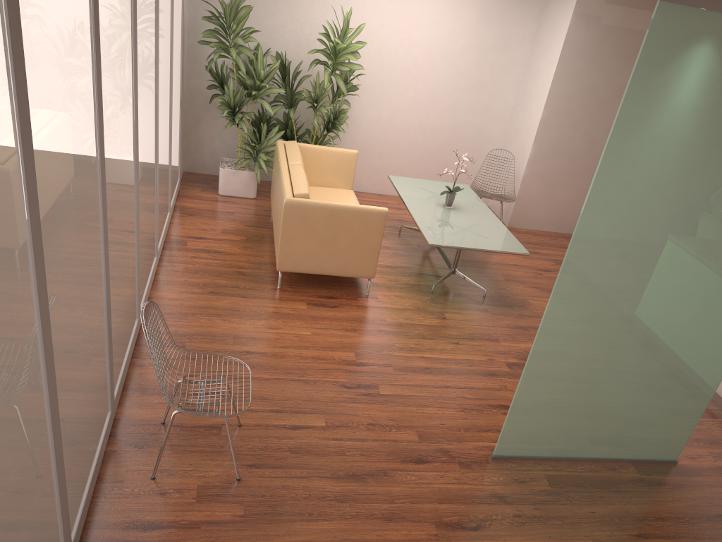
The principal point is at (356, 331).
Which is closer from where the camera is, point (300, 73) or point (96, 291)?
point (96, 291)

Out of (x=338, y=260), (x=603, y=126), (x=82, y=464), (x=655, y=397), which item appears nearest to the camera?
(x=82, y=464)

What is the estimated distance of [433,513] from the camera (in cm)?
339

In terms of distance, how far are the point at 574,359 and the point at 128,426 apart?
2586mm

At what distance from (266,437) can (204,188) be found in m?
4.29

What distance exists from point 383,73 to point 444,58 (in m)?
0.73

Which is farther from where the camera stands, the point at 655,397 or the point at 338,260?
the point at 338,260

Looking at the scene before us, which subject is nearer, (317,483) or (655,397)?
(317,483)

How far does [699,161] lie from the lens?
301cm

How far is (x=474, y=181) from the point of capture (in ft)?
26.7

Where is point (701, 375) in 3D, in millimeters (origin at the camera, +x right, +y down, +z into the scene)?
(2083, 263, 3754)

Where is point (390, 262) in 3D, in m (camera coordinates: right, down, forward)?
(0.34, -0.68, 6.20)

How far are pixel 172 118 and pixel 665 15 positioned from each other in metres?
4.41

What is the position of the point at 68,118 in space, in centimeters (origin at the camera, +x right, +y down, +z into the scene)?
(-103, -76, 222)

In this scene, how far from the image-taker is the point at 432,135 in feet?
25.3

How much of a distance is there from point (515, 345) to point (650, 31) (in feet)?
9.44

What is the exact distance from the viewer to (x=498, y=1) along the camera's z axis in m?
7.03

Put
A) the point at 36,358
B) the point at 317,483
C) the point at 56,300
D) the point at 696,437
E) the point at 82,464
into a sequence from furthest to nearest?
the point at 696,437 > the point at 317,483 > the point at 82,464 > the point at 56,300 > the point at 36,358

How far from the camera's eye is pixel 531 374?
3556 mm

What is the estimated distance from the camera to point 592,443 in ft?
12.9

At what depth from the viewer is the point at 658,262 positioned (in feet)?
10.8

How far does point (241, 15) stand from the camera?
6107 millimetres

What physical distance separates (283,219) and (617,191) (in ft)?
8.96
